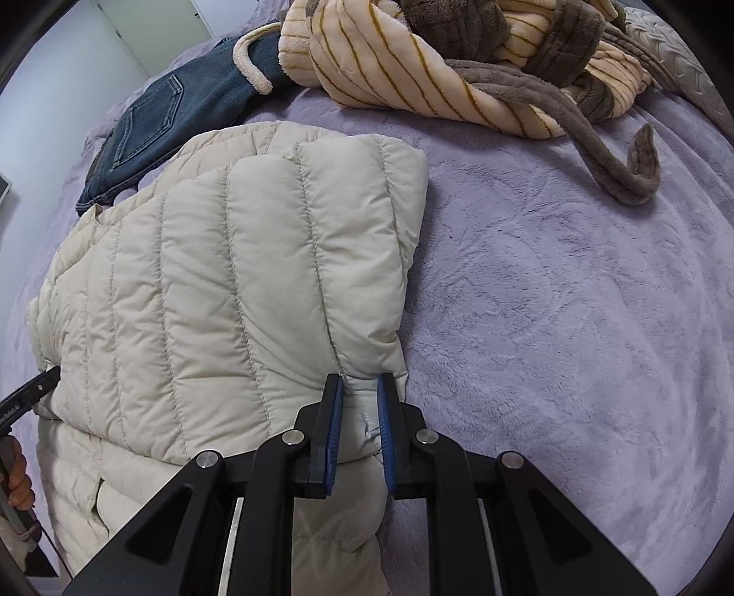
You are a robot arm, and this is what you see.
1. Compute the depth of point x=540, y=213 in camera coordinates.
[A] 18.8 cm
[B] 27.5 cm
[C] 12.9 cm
[C] 12.9 cm
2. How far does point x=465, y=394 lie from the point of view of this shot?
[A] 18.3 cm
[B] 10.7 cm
[B] 10.7 cm
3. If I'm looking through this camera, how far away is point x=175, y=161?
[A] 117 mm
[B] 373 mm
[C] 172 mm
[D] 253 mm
[C] 172 mm
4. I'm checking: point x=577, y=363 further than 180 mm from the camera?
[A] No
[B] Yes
[A] No
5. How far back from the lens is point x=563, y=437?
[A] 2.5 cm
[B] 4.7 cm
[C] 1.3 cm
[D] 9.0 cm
[D] 9.0 cm
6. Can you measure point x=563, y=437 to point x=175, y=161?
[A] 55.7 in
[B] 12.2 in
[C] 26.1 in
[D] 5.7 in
[B] 12.2 in
